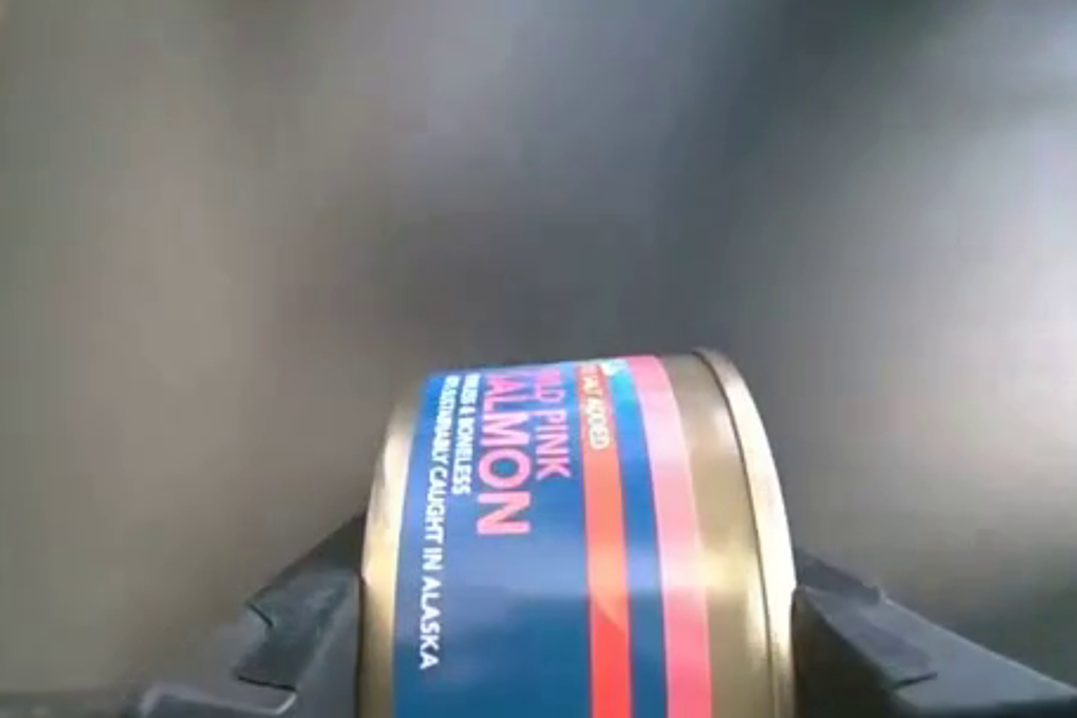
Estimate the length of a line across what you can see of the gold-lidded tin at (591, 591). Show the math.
Real size ~ 4.3 cm
Edges: (367, 591), (792, 591)
Apparent size = 792 - 367 = 425 px
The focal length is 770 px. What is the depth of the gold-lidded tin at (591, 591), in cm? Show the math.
Distance from the camera = focal length * real size / apparent size = 770 * 4.3 / 425 = 7.8 cm
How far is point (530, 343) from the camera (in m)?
0.221
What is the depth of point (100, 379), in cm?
19.4
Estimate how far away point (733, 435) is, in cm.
8.8
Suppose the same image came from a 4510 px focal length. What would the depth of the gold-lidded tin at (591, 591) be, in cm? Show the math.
Distance from the camera = focal length * real size / apparent size = 4510 * 4.3 / 425 = 45.6 cm
